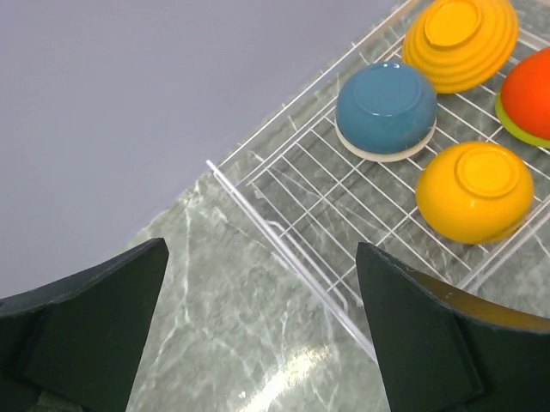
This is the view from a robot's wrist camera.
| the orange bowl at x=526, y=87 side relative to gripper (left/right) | right |
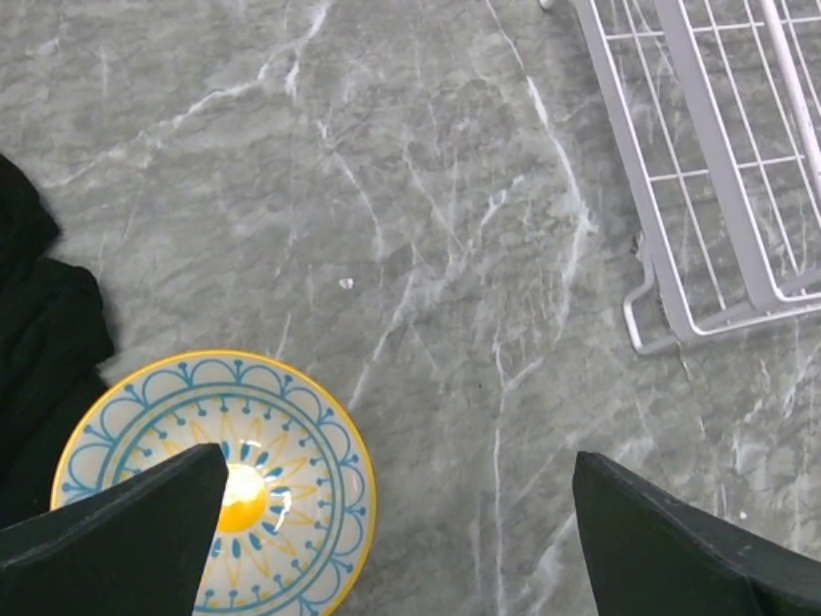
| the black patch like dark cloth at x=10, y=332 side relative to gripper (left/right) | left |
